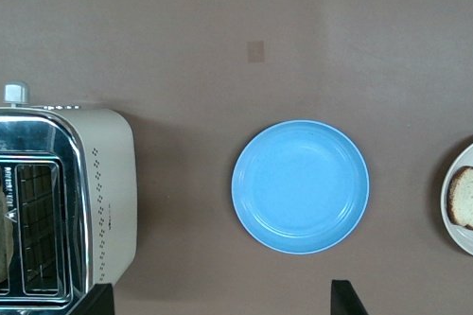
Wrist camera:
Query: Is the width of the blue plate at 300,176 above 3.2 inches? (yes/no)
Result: Yes
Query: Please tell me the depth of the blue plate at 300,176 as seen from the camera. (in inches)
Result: I'd estimate 21.3 inches.
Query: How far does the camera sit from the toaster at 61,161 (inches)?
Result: About 14.3 inches from the camera.
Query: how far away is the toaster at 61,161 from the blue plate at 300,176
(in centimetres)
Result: About 31.9 centimetres apart.
